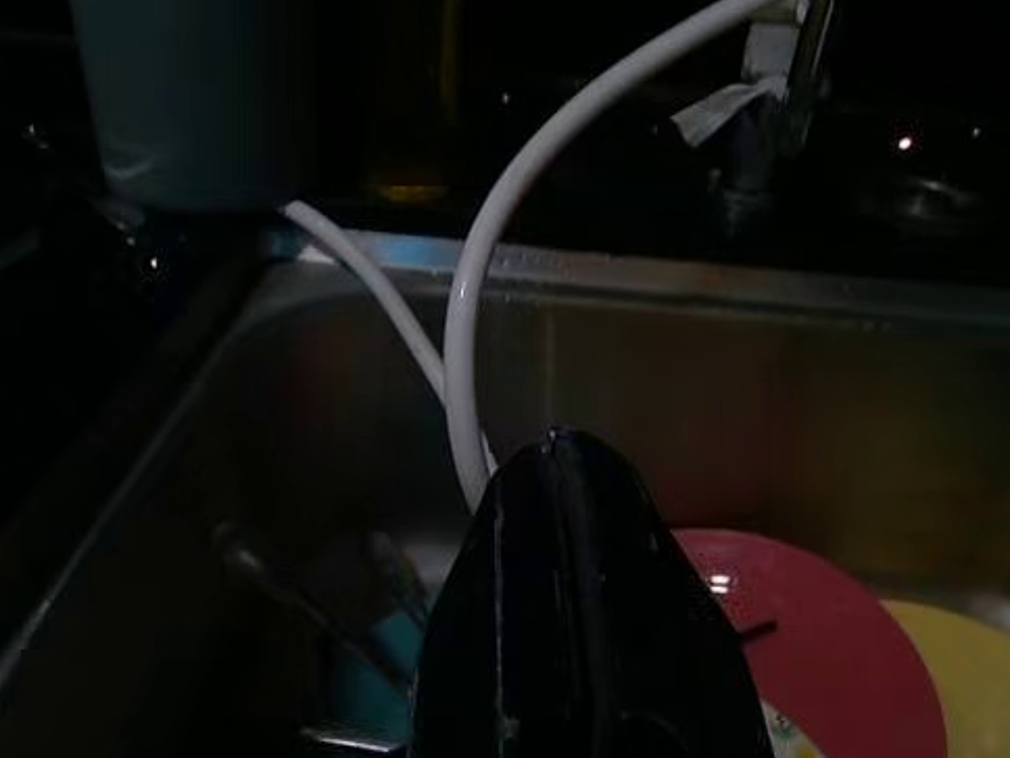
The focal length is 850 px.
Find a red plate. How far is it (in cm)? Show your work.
Location: (837, 665)
Edge pixels: (778, 707), (892, 619)
Apparent size = sqrt((892 - 778)**2 + (707 - 619)**2) = 144 px
True size ~ 7.5 cm
Distance = focal length * true size / apparent size = 850 * 7.5 / 144 = 44.3 cm
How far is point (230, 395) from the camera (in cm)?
36.8
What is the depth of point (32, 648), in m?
0.226
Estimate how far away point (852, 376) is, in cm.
44.3
